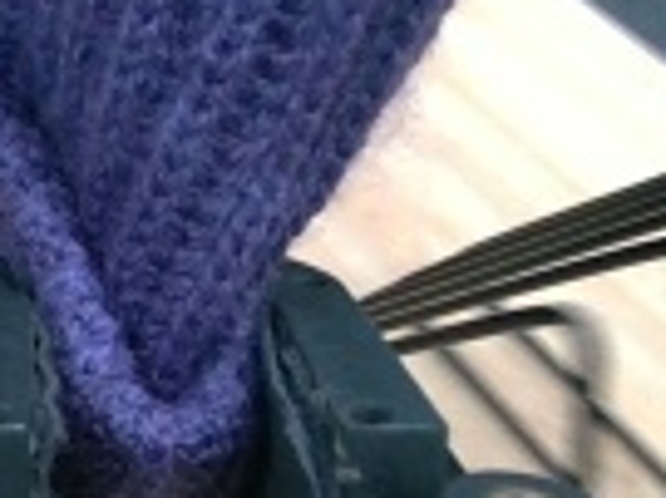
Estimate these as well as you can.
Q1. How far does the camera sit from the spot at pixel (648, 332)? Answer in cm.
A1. About 42.5cm.

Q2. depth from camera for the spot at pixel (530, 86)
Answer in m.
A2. It's 0.502m away.

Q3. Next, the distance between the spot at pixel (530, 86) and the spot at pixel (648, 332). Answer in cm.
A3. Approximately 13.0cm.

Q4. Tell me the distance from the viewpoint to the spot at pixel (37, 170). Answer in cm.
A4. Looks like 9.6cm.

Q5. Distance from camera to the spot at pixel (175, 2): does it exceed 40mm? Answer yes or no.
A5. Yes.

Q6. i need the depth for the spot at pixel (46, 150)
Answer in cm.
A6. Maybe 9.7cm.

